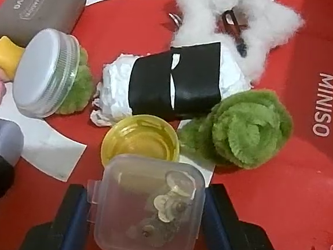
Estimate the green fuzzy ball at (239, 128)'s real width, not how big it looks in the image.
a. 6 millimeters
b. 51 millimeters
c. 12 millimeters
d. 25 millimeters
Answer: d
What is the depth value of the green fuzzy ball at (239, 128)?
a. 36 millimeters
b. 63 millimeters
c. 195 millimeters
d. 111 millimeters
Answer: d
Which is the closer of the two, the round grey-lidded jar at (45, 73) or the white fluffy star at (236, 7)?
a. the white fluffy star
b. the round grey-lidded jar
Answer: b
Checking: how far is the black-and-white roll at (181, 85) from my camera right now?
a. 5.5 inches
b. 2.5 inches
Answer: a
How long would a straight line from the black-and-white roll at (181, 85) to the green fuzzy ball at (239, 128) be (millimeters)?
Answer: 36 millimeters.
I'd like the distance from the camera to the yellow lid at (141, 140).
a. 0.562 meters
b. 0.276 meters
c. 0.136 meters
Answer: c
